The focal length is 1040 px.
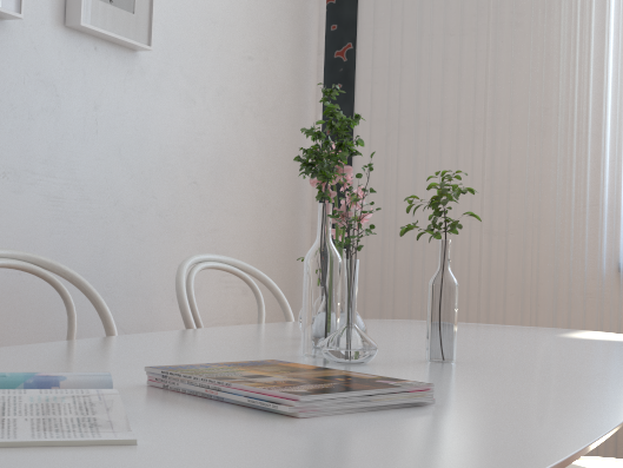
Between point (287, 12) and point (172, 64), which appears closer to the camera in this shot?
point (172, 64)

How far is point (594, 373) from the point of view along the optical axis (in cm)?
149

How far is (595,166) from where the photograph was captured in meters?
3.33

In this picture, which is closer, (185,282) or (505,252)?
(185,282)

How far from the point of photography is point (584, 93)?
11.0 feet

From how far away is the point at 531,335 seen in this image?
221cm

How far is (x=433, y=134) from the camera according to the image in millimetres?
3552

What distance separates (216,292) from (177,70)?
27.0 inches

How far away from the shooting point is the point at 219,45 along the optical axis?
10.3 ft

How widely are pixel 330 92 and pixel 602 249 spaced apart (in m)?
1.98

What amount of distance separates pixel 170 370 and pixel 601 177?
2.45 meters

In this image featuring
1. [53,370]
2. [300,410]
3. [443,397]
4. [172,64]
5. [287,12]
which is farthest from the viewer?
[287,12]

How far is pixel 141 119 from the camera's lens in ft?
9.11

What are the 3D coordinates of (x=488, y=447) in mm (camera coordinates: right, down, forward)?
(149, 179, 875)

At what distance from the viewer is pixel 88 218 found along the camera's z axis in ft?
8.44

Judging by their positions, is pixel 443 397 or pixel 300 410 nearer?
pixel 300 410

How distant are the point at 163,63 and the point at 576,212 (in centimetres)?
140

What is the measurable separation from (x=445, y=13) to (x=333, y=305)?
2.19m

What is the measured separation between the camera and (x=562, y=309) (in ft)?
11.0

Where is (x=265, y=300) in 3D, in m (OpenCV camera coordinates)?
(-0.15, 0.22, 3.48)

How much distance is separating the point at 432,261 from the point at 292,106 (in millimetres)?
723

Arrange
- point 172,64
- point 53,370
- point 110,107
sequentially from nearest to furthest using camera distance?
point 53,370
point 110,107
point 172,64

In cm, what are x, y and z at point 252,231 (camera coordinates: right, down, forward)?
(-19, -1, 338)
